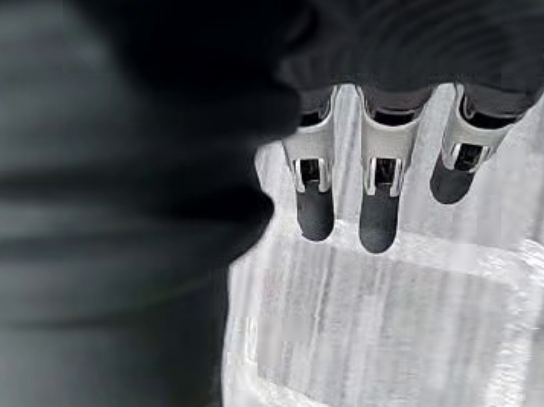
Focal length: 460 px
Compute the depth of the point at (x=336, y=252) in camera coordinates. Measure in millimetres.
It's 672 mm away.

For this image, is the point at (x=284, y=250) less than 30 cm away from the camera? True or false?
False

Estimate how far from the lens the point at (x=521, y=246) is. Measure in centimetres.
The point at (x=521, y=246) sits about 51.2 cm away.

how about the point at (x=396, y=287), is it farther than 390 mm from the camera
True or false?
True

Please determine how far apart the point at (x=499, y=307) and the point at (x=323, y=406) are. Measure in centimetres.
It comes to 30.8 cm.

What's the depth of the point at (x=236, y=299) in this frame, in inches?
Around 31.1 in.

